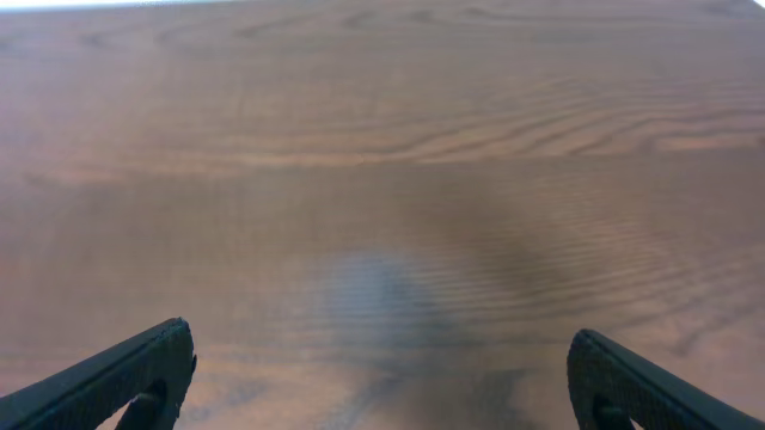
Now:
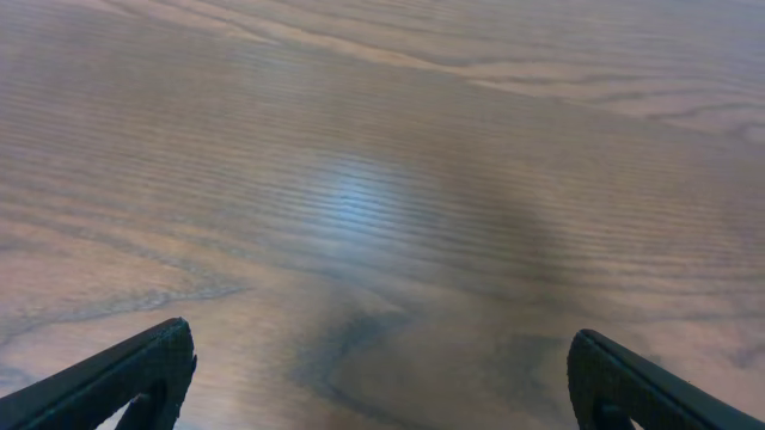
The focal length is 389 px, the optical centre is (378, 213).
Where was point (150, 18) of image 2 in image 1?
[149, 176]
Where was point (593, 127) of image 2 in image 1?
[524, 174]
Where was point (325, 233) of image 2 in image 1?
[320, 324]
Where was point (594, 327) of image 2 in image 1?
[553, 351]
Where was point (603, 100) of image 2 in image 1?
[528, 149]
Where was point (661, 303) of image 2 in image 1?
[606, 316]
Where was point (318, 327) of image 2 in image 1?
[329, 405]
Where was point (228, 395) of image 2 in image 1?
out of view
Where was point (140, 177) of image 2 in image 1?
[167, 314]
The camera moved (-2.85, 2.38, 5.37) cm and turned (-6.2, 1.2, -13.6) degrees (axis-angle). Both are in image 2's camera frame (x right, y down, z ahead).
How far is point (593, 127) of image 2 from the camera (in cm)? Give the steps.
In image 1: (524, 174)
Lens distortion: small
Corrected for the turn = (524, 174) rotated by (6.2, -1.2, 13.6) degrees = (527, 167)
Shift in x = 527 - 593 = -66 px
Pixels from centre = 527 - 378 = 149 px
Depth = (focal length · move right - pixels from centre · move ahead) / shift = (389 · (-2.85) - 149 · 5.37) / (-66) = (-1108.65 - 800.13) / (-66) = -1908.78 / (-66) = 28.9 cm
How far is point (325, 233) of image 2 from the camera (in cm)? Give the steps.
In image 1: (320, 324)
Lens distortion: small
Corrected for the turn = (320, 324) rotated by (6.2, -1.2, 13.6) degrees = (294, 263)
Shift in x = 294 - 325 = -31 px
Pixels from centre = 294 - 378 = -84 px
Depth = (focal length · move right - pixels from centre · move ahead) / shift = (389 · (-2.85) - (-84) · 5.37) / (-31) = (-1108.65 - (-451.08)) / (-31) = -657.57 / (-31) = 21.2 cm
